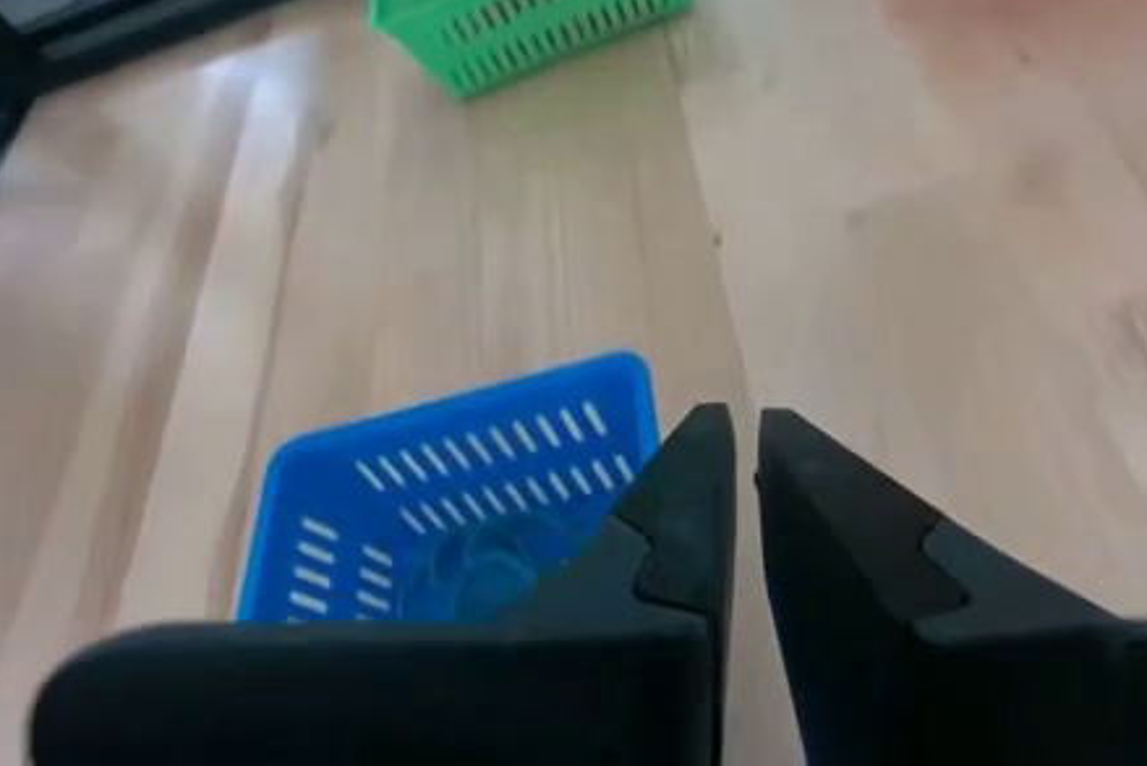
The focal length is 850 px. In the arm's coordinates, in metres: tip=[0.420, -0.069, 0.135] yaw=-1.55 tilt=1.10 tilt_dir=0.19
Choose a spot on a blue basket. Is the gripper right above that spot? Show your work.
Blue basket: at (455, 508)
Going straight down, the gripper lands at: (878, 718)
Error right in the image ≈ -0.115 m
Error up in the image ≈ 0.062 m
Image right, in the arm's axes = (cos(yaw), sin(yaw)) = (cos(-1.55), sin(-1.55)) = (0.021, -1.000)
Image up, in the arm's axes = (-sin(yaw), cos(yaw)) = (1.000, 0.021)
Move = error right × image right + error up × image up = -0.115 × (0.021, -1.000) + 0.062 × (1.000, 0.021) = (0.060, 0.116) m
Target = tip + move = (0.420, -0.069) + (0.060, 0.116) = (0.480, 0.047) m
Length of the move = √(0.060² + 0.116²) = 0.131 m
Lined up (within 0.02 m)? 0.131 ≥ 0.02, so no
